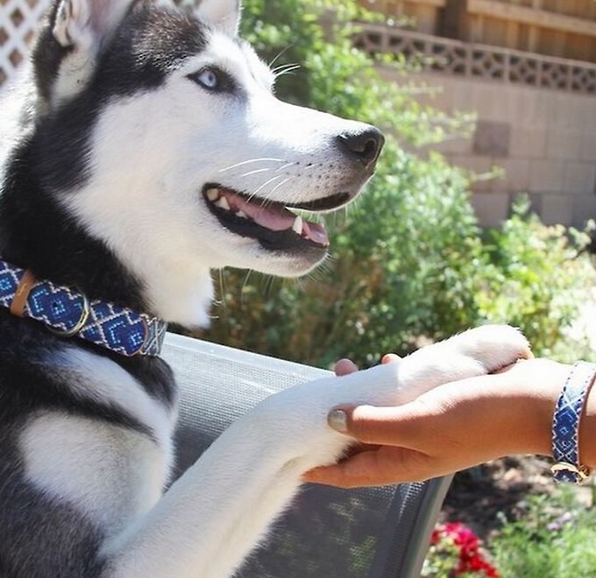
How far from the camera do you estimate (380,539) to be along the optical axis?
152cm

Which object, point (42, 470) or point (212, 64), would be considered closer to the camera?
point (42, 470)

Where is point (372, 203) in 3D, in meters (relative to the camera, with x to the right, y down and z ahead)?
(0.29, -0.33, 3.93)

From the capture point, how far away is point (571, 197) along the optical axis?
8.50 m

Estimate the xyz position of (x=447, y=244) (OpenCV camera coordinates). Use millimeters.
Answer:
(633, -188, 4288)

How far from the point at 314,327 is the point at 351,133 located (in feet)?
7.40

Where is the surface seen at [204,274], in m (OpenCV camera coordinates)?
(-0.17, -0.03, 1.80)

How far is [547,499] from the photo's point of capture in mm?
3329

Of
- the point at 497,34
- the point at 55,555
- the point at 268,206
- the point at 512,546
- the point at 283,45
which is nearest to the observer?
the point at 55,555

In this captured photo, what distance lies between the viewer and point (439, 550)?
295 centimetres

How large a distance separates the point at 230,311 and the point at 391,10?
3369 mm

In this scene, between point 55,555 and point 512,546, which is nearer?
point 55,555

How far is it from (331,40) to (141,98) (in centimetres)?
288

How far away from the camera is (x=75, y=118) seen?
1631 mm

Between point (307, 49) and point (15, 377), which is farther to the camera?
point (307, 49)

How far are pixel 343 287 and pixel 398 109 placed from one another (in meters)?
1.09

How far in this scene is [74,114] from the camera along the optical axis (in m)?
1.63

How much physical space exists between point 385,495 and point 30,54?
3.06 ft

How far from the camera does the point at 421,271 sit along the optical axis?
13.3 ft

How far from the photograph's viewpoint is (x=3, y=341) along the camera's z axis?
147 centimetres

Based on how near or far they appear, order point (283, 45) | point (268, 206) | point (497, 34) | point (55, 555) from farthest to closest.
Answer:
point (497, 34)
point (283, 45)
point (268, 206)
point (55, 555)

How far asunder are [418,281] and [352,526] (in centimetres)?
249

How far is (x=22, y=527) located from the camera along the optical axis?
1.36 meters
